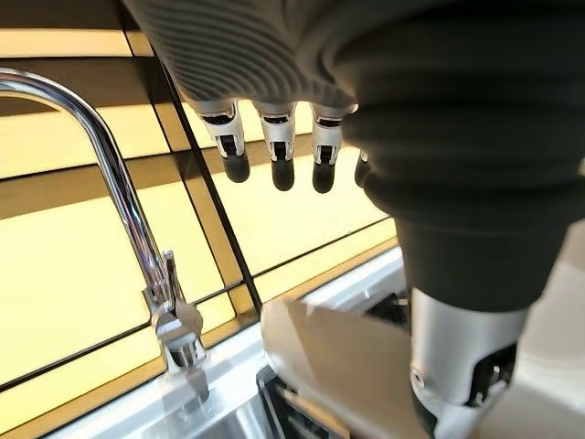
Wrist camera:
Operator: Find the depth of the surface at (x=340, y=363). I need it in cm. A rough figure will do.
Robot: Around 16 cm.
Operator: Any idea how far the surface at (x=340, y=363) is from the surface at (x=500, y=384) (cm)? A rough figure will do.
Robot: Around 9 cm.
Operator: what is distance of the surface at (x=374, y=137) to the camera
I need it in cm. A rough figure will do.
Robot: Around 6 cm.
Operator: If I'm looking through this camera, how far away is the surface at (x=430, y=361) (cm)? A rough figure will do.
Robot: Around 8 cm.
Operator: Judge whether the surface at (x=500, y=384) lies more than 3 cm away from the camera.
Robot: Yes.
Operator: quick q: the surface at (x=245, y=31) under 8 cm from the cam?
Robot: Yes.
